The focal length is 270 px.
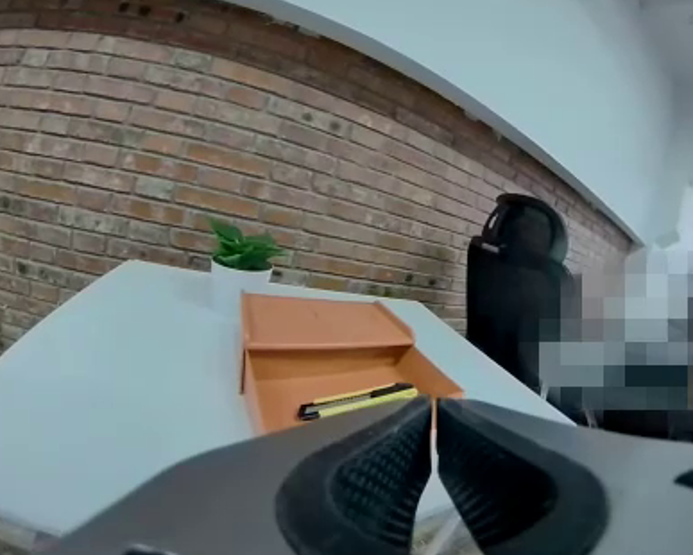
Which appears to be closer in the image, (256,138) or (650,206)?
(256,138)

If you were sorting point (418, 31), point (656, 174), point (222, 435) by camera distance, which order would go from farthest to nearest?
point (656, 174) → point (418, 31) → point (222, 435)

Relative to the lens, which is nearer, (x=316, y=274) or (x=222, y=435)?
(x=222, y=435)

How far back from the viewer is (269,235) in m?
0.831

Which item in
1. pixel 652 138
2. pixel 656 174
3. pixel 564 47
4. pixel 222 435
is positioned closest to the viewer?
pixel 222 435

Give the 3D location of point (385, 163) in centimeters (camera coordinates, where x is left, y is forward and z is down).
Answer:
(-11.5, 84.0, -37.2)

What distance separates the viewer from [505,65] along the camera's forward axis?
67.5 cm

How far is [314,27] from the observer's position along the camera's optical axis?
0.607 m

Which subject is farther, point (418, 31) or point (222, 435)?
point (418, 31)

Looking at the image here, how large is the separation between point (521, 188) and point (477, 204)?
287 mm

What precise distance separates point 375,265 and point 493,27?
37.52 inches

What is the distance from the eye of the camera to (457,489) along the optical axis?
0.087 meters

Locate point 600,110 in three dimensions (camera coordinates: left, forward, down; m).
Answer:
(-1.233, 0.826, -0.890)

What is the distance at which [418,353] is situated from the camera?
1.313 feet

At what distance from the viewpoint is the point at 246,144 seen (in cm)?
73.7

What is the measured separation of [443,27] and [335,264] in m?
0.828

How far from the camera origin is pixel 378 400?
1.121 ft

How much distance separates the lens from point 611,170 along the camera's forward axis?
3.190 ft

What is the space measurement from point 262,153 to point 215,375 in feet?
2.029

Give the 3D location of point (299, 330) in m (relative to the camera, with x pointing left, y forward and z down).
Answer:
(0.064, 0.380, 0.071)

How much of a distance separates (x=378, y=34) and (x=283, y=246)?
2.171 ft

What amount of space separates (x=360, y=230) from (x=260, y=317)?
572mm

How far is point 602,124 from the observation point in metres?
0.855
